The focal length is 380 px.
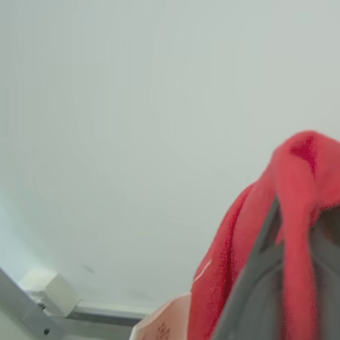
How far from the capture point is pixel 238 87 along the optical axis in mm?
411

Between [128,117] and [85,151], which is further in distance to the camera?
[85,151]

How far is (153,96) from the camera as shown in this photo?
476mm

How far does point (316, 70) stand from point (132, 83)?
220mm

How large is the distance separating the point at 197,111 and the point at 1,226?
498mm

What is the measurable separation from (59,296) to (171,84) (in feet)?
1.745

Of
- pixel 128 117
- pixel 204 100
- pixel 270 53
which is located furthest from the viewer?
pixel 128 117

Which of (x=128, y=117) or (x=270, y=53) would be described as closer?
(x=270, y=53)

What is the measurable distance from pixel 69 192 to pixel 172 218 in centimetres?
17.5

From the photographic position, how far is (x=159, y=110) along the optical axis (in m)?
0.483

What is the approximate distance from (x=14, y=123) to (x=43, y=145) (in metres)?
0.050

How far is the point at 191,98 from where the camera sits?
45.0 centimetres

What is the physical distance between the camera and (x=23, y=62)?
555mm

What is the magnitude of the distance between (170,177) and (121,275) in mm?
256

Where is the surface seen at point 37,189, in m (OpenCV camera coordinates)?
(-0.199, 0.032, 0.681)

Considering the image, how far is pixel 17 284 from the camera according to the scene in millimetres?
850

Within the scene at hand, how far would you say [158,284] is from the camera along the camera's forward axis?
0.668m

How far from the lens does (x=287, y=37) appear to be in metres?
0.358

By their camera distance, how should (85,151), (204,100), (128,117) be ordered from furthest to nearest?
1. (85,151)
2. (128,117)
3. (204,100)

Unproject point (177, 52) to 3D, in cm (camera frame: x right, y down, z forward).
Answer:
(0.9, -12.7, 43.1)

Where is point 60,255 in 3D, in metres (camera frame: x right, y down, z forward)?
(-0.185, 0.153, 0.754)

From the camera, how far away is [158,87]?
467mm
